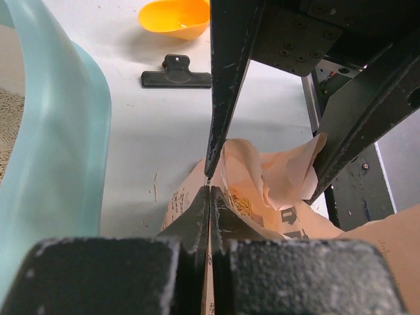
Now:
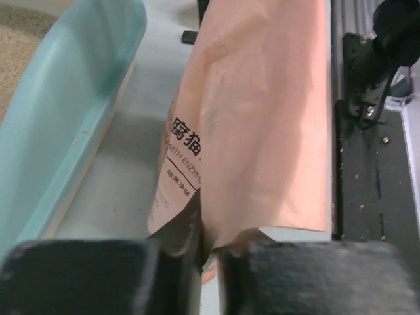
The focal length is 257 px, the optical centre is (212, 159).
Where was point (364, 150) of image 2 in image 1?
[350, 181]
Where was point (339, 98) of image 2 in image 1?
[318, 127]
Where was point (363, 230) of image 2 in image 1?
hidden
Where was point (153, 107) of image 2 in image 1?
[130, 187]
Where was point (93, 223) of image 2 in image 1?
out of view
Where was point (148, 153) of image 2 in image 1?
hidden
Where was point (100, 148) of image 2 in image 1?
hidden
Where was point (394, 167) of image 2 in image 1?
[375, 193]
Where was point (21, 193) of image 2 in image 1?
out of view
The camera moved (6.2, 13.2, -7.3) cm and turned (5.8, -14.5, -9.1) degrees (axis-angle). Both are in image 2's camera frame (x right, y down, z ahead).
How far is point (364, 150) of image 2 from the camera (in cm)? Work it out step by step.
Match in image 1: (350, 181)
Lens distortion: small
Corrected for the turn = (350, 181) rotated by (-5.8, 14.5, 9.1) degrees = (444, 247)
Shift in y = 247 - 150 = 97 px
Pixels from centre = 247 - 159 = 88 px
Depth = (focal length * move down - pixels from centre * move ahead) / shift = (257 * 13.2 - 88 * (-7.3)) / 97 = (3392.4 - (-642.4)) / 97 = 4034.8 / 97 = 41.6 cm
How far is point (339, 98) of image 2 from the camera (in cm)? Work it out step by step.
Match in image 1: (318, 127)
Lens distortion: small
Corrected for the turn = (318, 127) rotated by (-5.8, 14.5, 9.1) degrees = (406, 176)
Shift in y = 176 - 98 = 78 px
Pixels from centre = 176 - 159 = 17 px
Depth = (focal length * move down - pixels from centre * move ahead) / shift = (257 * 13.2 - 17 * (-7.3)) / 78 = (3392.4 - (-124.1)) / 78 = 3516.5 / 78 = 45.1 cm
